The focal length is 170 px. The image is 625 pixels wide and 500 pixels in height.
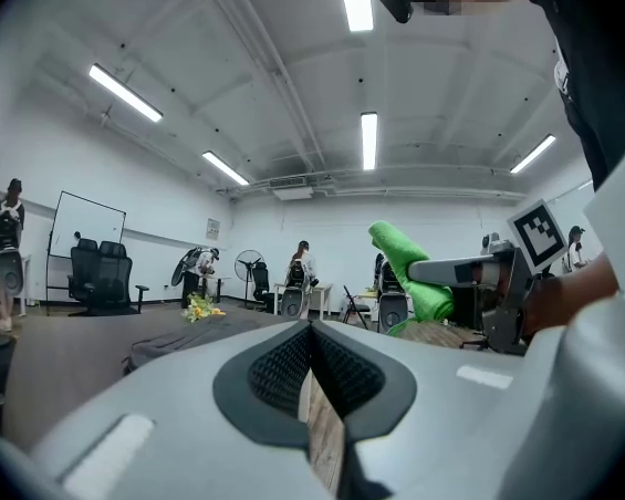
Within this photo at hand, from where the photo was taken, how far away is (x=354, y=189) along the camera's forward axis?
3307 millimetres

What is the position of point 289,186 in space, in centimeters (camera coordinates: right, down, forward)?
(-49.8, -137.5, 343.5)

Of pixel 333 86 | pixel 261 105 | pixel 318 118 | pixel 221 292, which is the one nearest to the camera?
pixel 333 86

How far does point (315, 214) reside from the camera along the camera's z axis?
4.127 m

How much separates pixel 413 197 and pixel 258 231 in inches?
161.10

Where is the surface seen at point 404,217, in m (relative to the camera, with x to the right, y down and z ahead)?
(2.144, -0.743, 3.596)

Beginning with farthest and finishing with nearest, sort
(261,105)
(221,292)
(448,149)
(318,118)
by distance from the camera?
(221,292), (448,149), (318,118), (261,105)

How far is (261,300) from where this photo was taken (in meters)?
3.212

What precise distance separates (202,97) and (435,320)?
3.278 m

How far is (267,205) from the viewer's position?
4510mm

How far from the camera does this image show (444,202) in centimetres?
338.4

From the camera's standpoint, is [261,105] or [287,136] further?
[287,136]

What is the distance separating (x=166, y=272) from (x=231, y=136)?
3111mm

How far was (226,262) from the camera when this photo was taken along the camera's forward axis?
4570 mm

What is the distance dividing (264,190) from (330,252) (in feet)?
8.233

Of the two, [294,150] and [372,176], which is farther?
[372,176]

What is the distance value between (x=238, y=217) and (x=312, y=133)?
3296 millimetres

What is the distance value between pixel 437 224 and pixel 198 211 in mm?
5778

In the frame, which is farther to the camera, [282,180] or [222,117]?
[282,180]

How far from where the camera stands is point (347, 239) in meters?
3.845

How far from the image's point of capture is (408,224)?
3562 mm

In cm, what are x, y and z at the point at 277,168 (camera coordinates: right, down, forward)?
(-83.4, -193.0, 365.6)

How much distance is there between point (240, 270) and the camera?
3722 mm
